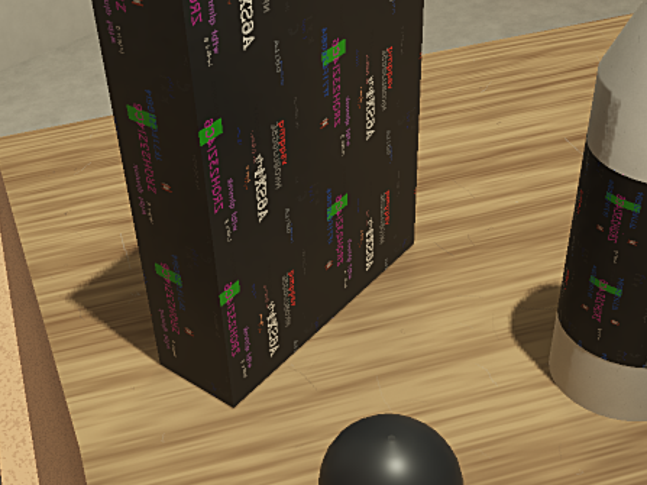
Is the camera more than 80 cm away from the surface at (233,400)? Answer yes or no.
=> no
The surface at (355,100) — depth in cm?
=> 51.4
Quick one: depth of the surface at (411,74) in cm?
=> 55.5
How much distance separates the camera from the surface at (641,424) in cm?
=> 51.1
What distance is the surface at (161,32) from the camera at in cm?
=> 39.4
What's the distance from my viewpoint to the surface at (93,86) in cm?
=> 282.2
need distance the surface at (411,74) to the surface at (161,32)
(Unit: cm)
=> 20.2
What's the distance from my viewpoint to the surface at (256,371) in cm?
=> 53.0
